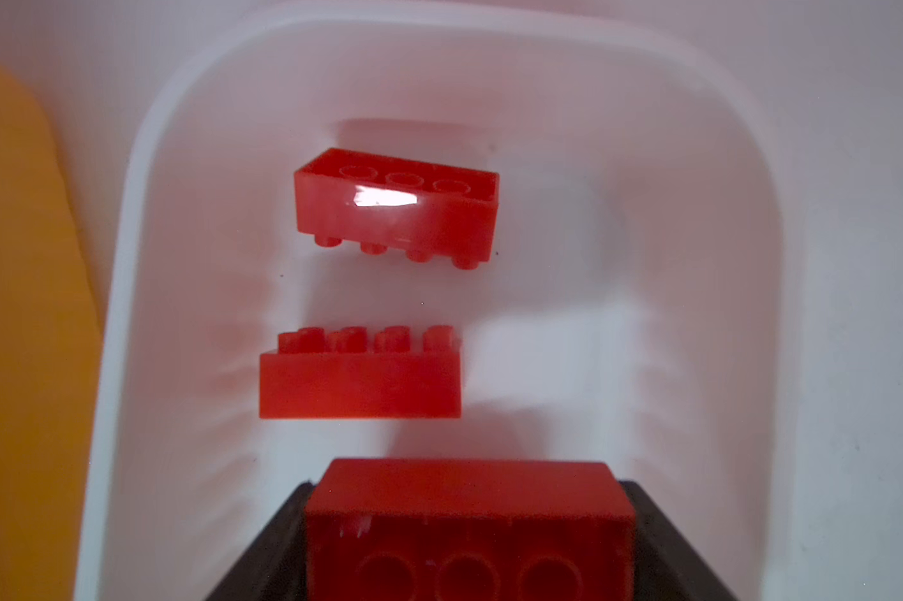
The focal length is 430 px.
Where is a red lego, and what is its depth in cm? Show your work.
Position in the image: (326, 378)
Edges: (259, 372), (460, 371)
Apparent size = √((460 - 259)² + (372 - 371)²) = 201 px
Real size ≈ 6.3 cm
Distance from the camera = focal length · real size / apparent size = 430 · 6.3 / 201 = 13.5 cm
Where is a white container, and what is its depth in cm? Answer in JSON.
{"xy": [619, 311], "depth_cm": 16.0}
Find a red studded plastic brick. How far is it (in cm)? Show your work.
Position in the image: (471, 553)
Edges: (307, 553), (632, 553)
Apparent size = 632 - 307 = 325 px
Real size ≈ 5.5 cm
Distance from the camera = focal length · real size / apparent size = 430 · 5.5 / 325 = 7.3 cm
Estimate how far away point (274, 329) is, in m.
0.162
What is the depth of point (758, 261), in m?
0.105
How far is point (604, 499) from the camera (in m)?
0.077
